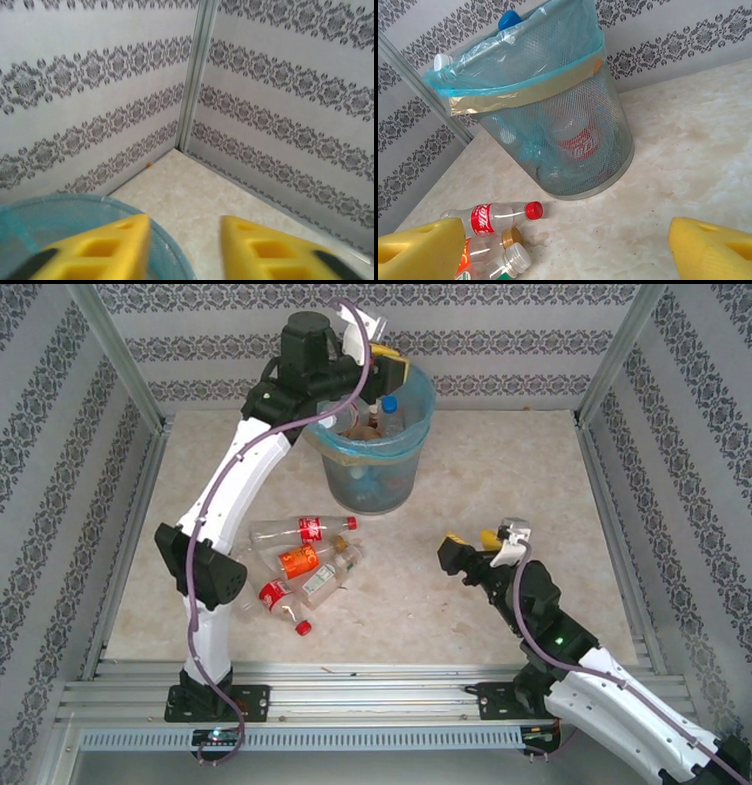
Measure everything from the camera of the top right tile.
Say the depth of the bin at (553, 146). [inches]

Roughly 13.3in

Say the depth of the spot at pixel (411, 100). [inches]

Roughly 31.7in

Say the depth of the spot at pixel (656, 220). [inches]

Roughly 12.4in

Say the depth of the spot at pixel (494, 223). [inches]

Roughly 15.5in

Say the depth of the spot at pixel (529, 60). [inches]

Roughly 9.8in

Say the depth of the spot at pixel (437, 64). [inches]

Roughly 12.6in

